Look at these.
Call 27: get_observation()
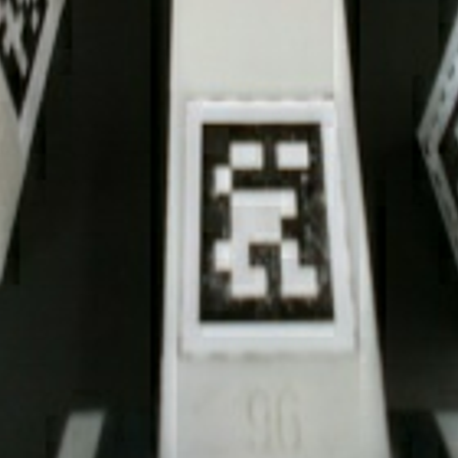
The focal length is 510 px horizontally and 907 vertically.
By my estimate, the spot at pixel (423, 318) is 10.9 centimetres from the camera.
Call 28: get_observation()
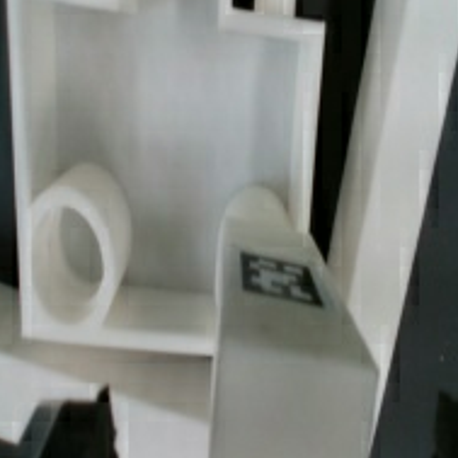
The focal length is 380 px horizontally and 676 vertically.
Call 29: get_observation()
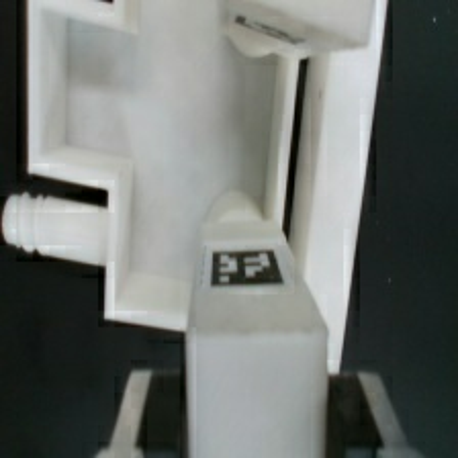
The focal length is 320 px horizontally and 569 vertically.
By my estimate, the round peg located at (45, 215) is 13.8 centimetres from the camera.
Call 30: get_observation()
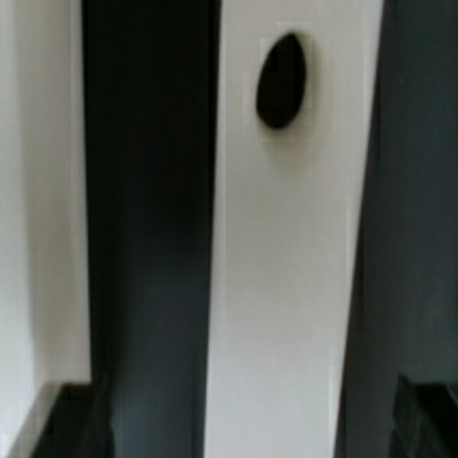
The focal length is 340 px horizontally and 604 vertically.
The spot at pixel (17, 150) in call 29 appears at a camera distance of 15.0 centimetres.
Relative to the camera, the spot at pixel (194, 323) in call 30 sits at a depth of 10.9 centimetres.
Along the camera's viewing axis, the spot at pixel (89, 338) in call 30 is 11.0 centimetres out.
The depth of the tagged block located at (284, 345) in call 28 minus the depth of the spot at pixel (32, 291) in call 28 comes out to -6.5 centimetres.
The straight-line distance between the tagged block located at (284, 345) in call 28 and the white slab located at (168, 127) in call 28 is 9.8 centimetres.
